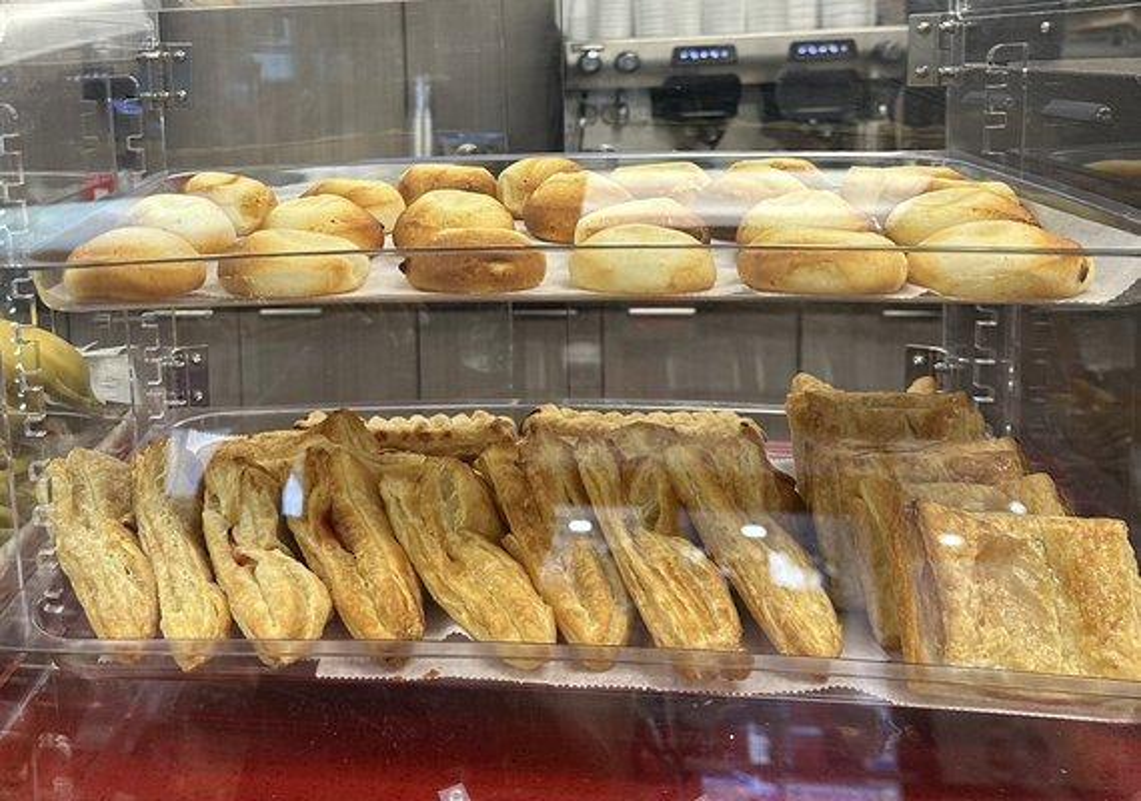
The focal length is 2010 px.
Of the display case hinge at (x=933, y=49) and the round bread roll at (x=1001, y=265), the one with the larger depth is the display case hinge.
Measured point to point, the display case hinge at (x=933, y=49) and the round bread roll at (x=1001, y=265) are 201 mm apart.
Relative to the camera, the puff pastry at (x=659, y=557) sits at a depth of 1037 mm.
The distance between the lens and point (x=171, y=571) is 1051 mm.
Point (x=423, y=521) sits 1073 mm from the camera.
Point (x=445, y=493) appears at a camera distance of 1094 mm.
